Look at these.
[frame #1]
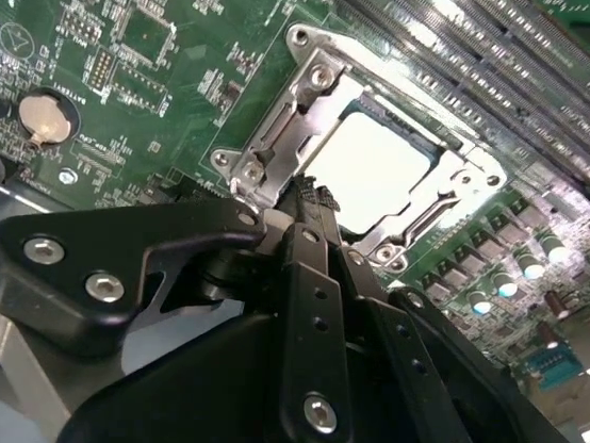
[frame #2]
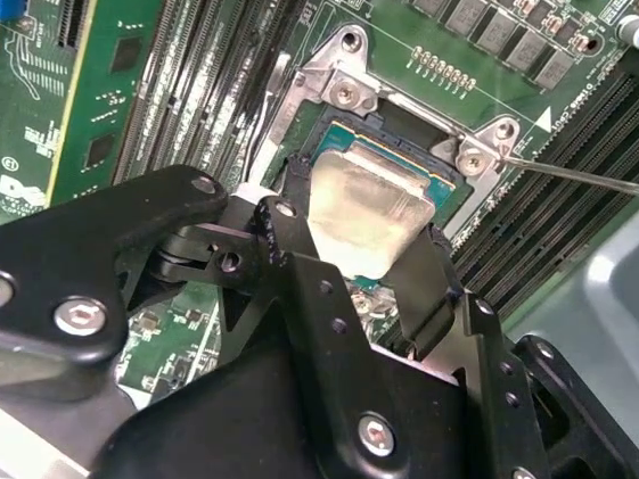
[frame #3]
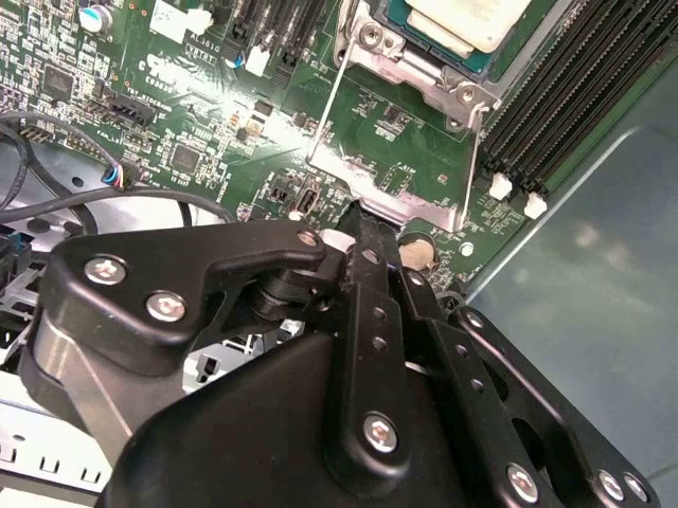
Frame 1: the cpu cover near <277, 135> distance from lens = 16 centimetres.
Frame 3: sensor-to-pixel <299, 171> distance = 20 centimetres.
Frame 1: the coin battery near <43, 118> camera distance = 16 centimetres.
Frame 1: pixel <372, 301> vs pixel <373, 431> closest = Pixel <373, 431>.
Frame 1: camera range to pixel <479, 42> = 14 centimetres.
